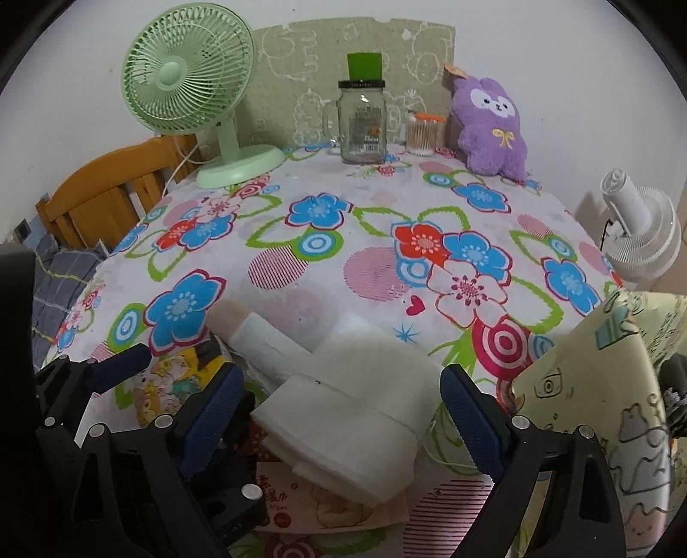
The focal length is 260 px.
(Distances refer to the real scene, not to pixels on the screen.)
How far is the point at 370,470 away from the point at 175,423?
0.237 feet

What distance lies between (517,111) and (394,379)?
20.69 inches

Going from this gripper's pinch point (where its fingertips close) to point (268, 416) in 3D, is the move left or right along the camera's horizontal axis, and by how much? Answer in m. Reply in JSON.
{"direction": "left", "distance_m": 0.033}

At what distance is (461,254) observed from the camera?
224mm

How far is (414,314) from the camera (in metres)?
0.182

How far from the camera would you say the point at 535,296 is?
7.25 inches

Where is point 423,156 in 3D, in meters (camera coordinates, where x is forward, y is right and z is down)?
(0.414, 0.147, -0.247)

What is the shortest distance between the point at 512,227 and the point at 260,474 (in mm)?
330

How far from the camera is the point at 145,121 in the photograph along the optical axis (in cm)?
25.4

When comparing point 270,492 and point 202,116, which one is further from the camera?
point 202,116

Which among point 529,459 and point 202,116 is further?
point 202,116

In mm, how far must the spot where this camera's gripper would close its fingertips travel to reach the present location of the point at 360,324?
29

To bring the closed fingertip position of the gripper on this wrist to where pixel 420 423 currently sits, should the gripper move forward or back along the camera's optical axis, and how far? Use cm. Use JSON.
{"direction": "back", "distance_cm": 2.4}

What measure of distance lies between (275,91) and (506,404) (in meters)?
0.593

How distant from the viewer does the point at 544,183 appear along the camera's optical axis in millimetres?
473

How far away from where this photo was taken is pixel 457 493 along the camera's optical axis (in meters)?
0.100

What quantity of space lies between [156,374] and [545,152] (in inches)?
30.16

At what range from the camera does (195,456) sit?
2.44 inches

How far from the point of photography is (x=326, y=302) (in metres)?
0.195

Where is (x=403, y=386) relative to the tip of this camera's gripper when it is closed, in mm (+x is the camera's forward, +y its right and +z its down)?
(-13, 28, 7)

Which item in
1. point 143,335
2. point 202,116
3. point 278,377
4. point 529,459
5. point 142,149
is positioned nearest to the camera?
point 529,459

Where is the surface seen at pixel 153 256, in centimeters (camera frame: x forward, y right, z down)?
(25.7, -22.4, -4.5)

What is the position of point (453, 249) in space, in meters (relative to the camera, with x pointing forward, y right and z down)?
(0.230, 0.105, -0.042)

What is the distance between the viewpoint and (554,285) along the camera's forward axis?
0.191 m

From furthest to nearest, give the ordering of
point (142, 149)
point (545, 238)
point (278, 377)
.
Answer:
point (142, 149), point (545, 238), point (278, 377)

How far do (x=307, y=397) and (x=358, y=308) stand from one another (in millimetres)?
91

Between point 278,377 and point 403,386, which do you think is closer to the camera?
point 403,386
